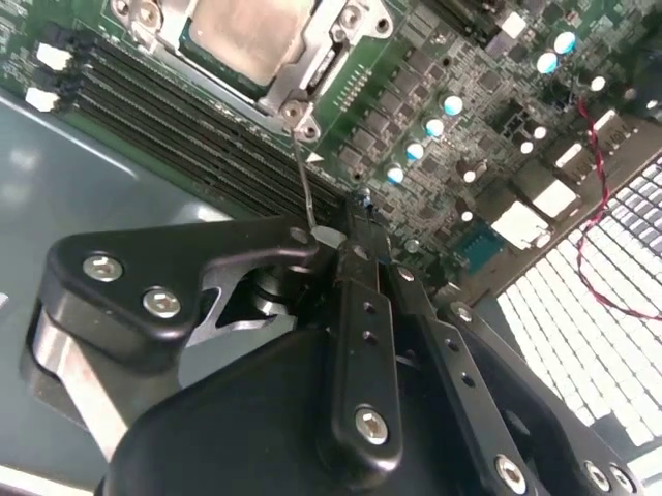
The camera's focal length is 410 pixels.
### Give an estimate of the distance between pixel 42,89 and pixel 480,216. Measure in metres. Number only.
0.21

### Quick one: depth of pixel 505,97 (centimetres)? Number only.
19

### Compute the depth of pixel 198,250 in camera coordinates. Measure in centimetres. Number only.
9

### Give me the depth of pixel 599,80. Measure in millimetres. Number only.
171

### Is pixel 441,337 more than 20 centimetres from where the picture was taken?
no

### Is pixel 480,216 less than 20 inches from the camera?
yes

